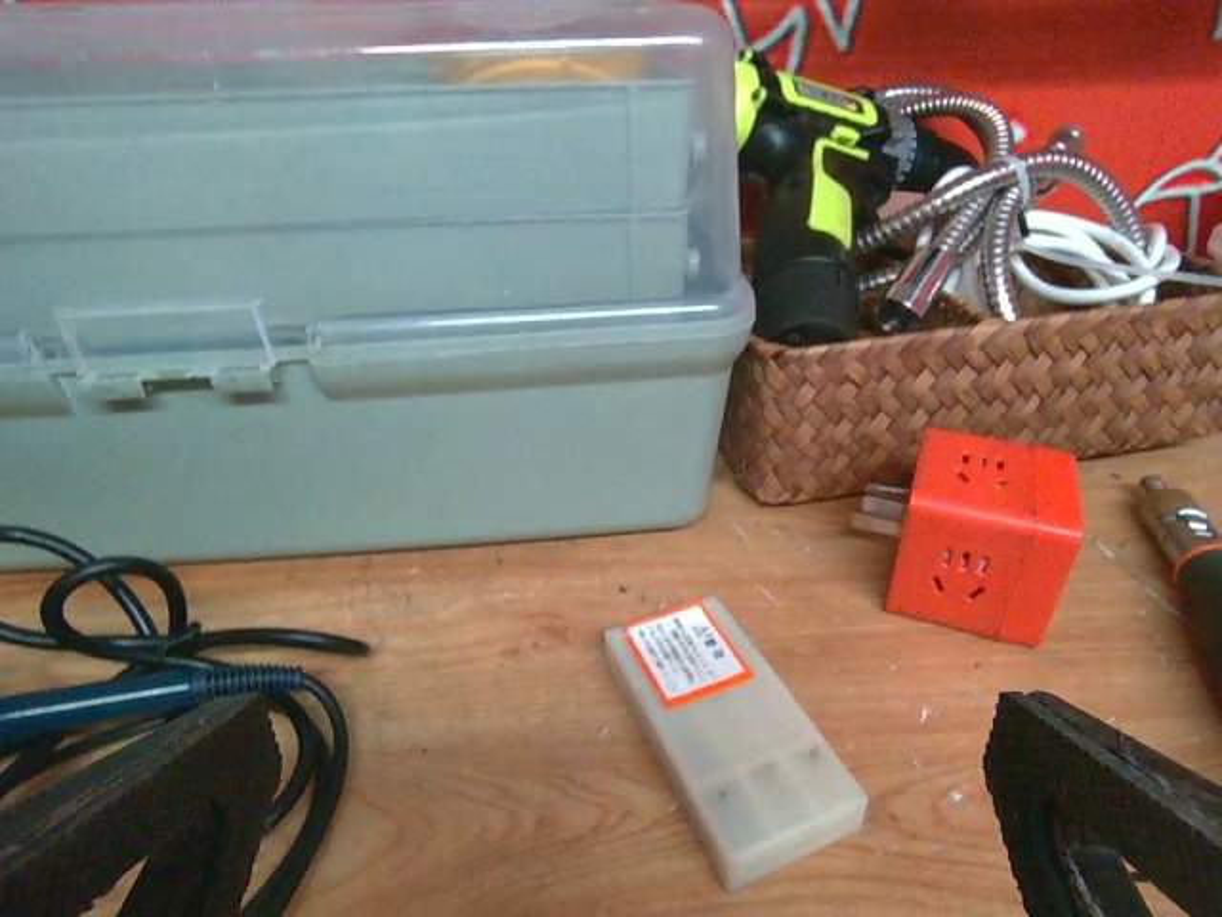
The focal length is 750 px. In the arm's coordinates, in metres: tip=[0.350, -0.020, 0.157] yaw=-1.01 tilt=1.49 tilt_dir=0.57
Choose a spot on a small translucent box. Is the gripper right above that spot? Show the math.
Small translucent box: at (736, 742)
Where the gripper would land: below the image
Offset right in the image ≈ 0.029 m
Offset up in the image ≈ 0.095 m
Image right, in the arm's axes = (cos(yaw), sin(yaw)) = (cos(-1.01), sin(-1.01)) = (0.532, -0.847)
Image up, in the arm's axes = (-sin(yaw), cos(yaw)) = (0.847, 0.532)
Move = offset right × image right + offset up × image up = 0.029 × (0.532, -0.847) + 0.095 × (0.847, 0.532) = (0.096, 0.026) m
Goal = tip + move = (0.350, -0.020) + (0.096, 0.026) = (0.446, 0.006) m
Distance to move = √(0.096² + 0.026²) = 0.099 m
Lined up (within 0.02 m)? 0.099 ≥ 0.02, so no
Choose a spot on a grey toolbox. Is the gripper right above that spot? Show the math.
Grey toolbox: at (363, 287)
Where the gripper would land: below the image
Offset right in the image ≈ -0.098 m
Offset up in the image ≈ 0.199 m
Image right, in the arm's axes = (cos(yaw), sin(yaw)) = (cos(-1.01), sin(-1.01)) = (0.532, -0.847)
Image up, in the arm's axes = (-sin(yaw), cos(yaw)) = (0.847, 0.532)
Move = offset right × image right + offset up × image up = -0.098 × (0.532, -0.847) + 0.199 × (0.847, 0.532) = (0.116, 0.189) m
Goal = tip + move = (0.350, -0.020) + (0.116, 0.189) = (0.466, 0.169) m
Distance to move = √(0.116² + 0.189²) = 0.222 m
Lined up (within 0.02 m)? 0.222 ≥ 0.02, so no
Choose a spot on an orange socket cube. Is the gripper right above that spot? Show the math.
Orange socket cube: at (984, 535)
Where the gripper would land: below the image
Offset right in the image ≈ 0.125 m
Offset up in the image ≈ 0.155 m
Image right, in the arm's axes = (cos(yaw), sin(yaw)) = (cos(-1.01), sin(-1.01)) = (0.532, -0.847)
Image up, in the arm's axes = (-sin(yaw), cos(yaw)) = (0.847, 0.532)
Move = offset right × image right + offset up × image up = 0.125 × (0.532, -0.847) + 0.155 × (0.847, 0.532) = (0.198, -0.023) m
Goal = tip + move = (0.350, -0.020) + (0.198, -0.023) = (0.548, -0.043) m
Distance to move = √(0.198² + (-0.023)²) = 0.199 m
Lined up (within 0.02 m)? 0.199 ≥ 0.02, so no
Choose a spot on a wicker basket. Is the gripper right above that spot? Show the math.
Wicker basket: at (955, 392)
Where the gripper would land: below the image
Offset right in the image ≈ 0.147 m
Offset up in the image ≈ 0.249 m
Image right, in the arm's axes = (cos(yaw), sin(yaw)) = (cos(-1.01), sin(-1.01)) = (0.532, -0.847)
Image up, in the arm's axes = (-sin(yaw), cos(yaw)) = (0.847, 0.532)
Move = offset right × image right + offset up × image up = 0.147 × (0.532, -0.847) + 0.249 × (0.847, 0.532) = (0.289, 0.008) m
Goal = tip + move = (0.350, -0.020) + (0.289, 0.008) = (0.639, -0.012) m
Distance to move = √(0.289² + 0.008²) = 0.289 m
Lined up (within 0.02 m)? 0.289 ≥ 0.02, so no
